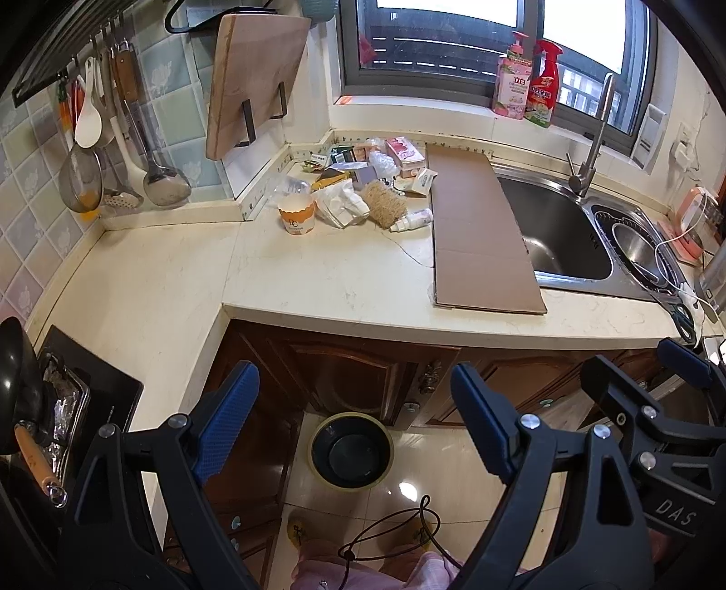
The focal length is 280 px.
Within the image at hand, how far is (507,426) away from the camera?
0.064 m

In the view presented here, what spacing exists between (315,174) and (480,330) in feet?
1.542

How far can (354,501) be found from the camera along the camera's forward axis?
0.730 m

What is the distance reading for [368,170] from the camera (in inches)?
19.25

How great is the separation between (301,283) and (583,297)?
41.4 cm

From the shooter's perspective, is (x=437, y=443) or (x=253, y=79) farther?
(x=437, y=443)

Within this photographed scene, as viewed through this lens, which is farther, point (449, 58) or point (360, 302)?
point (449, 58)

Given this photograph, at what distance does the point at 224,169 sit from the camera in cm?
41.7

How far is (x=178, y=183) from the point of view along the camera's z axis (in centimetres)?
42.7

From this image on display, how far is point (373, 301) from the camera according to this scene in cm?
33.7

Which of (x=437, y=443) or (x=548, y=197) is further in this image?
(x=437, y=443)

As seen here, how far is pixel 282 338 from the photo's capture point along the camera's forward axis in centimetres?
41.0

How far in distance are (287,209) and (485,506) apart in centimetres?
104.6

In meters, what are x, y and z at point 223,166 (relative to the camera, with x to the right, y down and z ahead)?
(-0.234, -0.213, 0.413)

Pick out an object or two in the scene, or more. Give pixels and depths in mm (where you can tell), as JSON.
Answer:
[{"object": "small spray bottle", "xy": [415, 220], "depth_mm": 427}, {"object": "black-lined bin", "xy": [352, 449]}, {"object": "flat cardboard sheet", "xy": [481, 227], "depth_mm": 421}, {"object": "paper cup", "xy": [297, 216], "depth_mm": 416}, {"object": "pan", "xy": [27, 390]}]

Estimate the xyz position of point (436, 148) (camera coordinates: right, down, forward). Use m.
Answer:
(0.201, -0.367, 0.647)

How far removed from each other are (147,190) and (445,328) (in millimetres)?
584

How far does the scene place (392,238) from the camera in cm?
41.8
